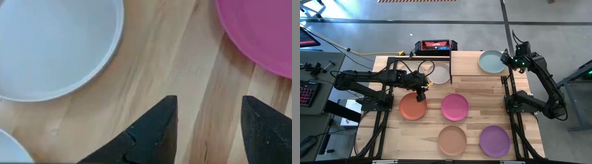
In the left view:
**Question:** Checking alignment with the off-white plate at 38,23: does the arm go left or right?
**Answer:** The side of the gripper that the off-white plate at 38,23 is on is the left.

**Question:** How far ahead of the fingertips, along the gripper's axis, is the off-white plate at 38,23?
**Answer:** Only counting the approach direction, the off-white plate at 38,23 is forward of the fingertip plane by 23.1 centimetres.

